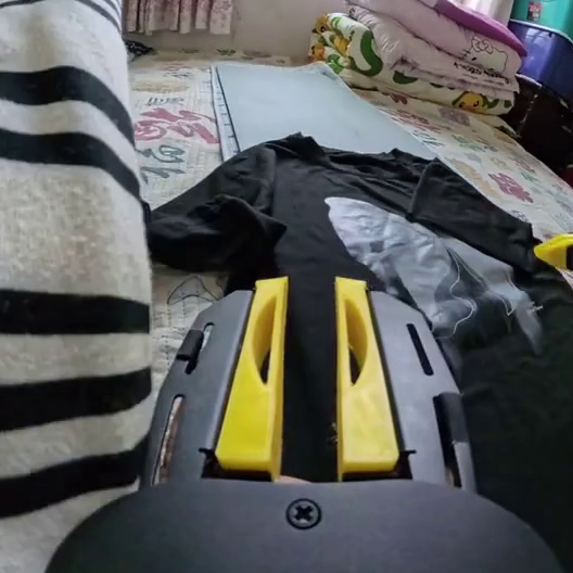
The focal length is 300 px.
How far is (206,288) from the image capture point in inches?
13.55

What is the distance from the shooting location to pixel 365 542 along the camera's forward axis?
0.137 ft

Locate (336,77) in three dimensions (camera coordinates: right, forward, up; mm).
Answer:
(221, 1215, 979)

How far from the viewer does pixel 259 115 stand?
69.6 cm

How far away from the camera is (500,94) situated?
1.212 meters

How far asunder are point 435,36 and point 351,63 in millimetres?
440

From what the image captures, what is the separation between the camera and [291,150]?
0.538 m

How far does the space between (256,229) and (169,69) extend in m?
1.259

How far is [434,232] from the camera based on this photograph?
0.448 m

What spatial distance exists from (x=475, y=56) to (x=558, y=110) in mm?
997

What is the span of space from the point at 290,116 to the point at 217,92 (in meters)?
0.297

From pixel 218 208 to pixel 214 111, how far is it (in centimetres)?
52.1

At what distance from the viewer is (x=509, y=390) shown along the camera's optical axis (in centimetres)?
27.0

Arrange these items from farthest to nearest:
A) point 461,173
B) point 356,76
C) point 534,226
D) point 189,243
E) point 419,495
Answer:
point 356,76
point 461,173
point 534,226
point 189,243
point 419,495

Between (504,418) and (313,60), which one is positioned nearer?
(504,418)

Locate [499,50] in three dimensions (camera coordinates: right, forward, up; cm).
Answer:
(107.0, 102.0, 121.2)

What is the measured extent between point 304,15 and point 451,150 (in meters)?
1.520

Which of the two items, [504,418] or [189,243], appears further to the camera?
[189,243]

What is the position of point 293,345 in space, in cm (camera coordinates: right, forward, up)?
(0.6, 28.4, -5.6)

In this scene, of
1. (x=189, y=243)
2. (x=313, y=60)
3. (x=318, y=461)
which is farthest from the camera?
(x=313, y=60)

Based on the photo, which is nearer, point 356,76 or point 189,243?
point 189,243

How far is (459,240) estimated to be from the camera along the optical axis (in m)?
0.448

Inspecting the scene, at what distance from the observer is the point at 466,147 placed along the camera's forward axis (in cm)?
90.6
